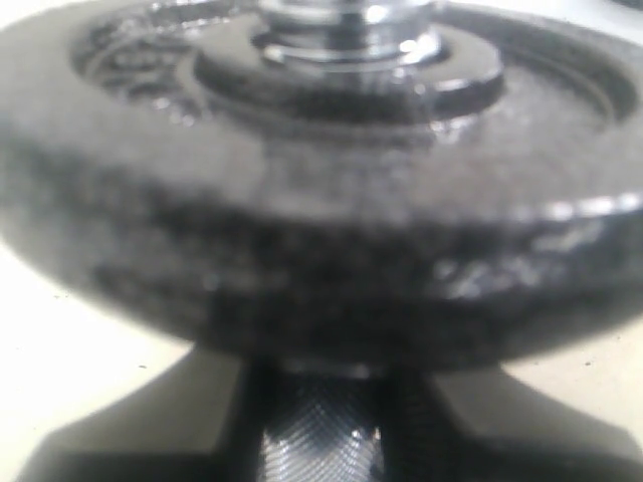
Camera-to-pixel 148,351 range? 23.3 centimeters
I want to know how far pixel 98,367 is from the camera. 23.4 centimeters
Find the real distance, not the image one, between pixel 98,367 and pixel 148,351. 2.4 centimeters
